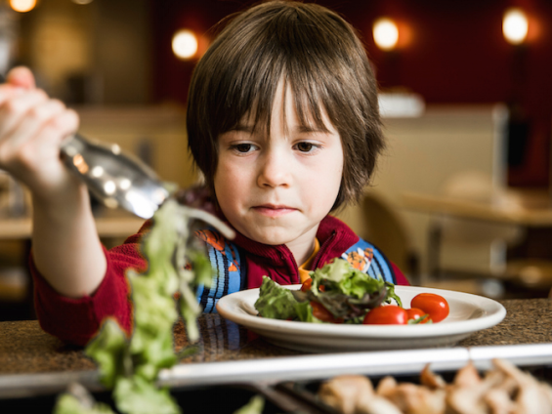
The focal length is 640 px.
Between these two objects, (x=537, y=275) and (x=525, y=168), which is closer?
(x=537, y=275)

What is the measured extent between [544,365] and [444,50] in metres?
9.99

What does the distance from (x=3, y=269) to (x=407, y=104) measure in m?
3.84

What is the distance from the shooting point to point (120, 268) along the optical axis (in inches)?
35.2

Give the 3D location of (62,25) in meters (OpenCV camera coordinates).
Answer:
(-3.71, -3.15, 11.12)

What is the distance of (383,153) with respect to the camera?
60.6 inches

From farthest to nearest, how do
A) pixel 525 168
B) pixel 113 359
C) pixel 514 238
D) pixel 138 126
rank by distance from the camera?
pixel 525 168 > pixel 138 126 > pixel 514 238 > pixel 113 359

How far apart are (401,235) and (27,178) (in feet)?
11.6

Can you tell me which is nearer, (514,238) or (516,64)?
(514,238)

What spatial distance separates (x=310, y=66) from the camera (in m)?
1.13

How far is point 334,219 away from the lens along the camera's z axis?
4.56ft

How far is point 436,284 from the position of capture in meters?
3.96

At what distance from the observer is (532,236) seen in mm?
7116

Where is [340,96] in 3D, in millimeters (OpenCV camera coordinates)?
(117, -202, 1168)

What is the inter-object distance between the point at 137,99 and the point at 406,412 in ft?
39.0

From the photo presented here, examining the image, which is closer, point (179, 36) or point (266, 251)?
point (266, 251)

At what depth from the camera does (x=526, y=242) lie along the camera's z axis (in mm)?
7144

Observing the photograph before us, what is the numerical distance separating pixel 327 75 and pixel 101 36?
36.1ft

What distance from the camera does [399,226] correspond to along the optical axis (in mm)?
3983

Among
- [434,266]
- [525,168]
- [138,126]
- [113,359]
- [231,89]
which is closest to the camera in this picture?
[113,359]

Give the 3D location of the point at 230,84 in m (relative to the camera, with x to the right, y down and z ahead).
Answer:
(-0.08, -0.22, 1.13)

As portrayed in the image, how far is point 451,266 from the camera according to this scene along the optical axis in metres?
6.11

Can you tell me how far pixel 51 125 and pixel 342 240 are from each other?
817mm
